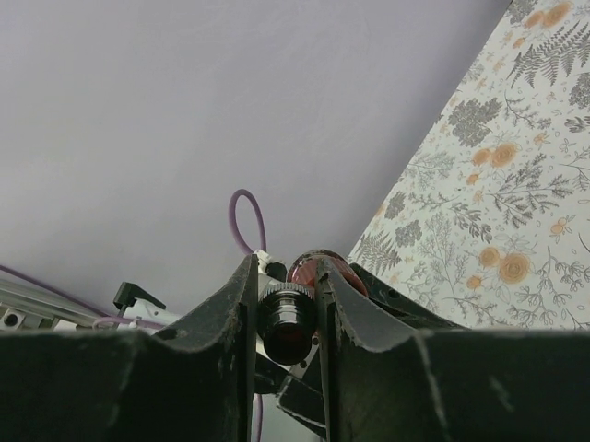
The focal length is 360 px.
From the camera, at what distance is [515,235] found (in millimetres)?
453

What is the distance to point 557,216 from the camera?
0.415 meters

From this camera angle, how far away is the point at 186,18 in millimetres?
632

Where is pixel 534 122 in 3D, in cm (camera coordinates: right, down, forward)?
(33.6, -13.9, 49.9)

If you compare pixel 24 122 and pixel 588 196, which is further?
pixel 24 122

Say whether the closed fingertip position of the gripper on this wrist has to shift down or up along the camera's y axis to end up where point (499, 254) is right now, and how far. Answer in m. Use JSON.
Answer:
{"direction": "down", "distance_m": 0.024}

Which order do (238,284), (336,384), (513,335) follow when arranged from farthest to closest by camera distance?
(238,284) → (336,384) → (513,335)

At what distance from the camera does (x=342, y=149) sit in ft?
2.534

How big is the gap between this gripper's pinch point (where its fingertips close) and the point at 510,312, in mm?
381

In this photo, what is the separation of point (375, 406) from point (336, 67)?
0.736 metres

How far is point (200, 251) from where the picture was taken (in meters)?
0.801

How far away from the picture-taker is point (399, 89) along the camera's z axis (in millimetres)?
747

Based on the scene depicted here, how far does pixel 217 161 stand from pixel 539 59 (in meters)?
0.575

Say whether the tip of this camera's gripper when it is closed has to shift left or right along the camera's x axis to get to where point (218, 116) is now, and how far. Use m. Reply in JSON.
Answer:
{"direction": "left", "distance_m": 0.143}

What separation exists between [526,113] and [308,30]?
1.321ft

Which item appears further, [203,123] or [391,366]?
[203,123]

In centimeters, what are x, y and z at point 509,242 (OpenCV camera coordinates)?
(27.5, 2.6, 45.7)

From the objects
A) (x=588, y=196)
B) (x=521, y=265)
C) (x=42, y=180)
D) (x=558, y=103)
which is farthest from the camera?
(x=42, y=180)

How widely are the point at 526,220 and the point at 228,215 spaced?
21.52 inches

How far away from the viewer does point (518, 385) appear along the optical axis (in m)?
0.031

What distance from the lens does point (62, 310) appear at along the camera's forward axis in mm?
758

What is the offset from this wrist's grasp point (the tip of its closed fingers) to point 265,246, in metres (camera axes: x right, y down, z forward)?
(-0.061, 0.037, 0.676)

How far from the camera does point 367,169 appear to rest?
80.0 cm

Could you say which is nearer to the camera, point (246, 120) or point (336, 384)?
point (336, 384)

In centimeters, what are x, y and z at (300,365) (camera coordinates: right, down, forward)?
(0.5, 10.9, 27.6)

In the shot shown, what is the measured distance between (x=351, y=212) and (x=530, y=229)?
1.393 ft

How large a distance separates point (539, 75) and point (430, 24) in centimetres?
27.1
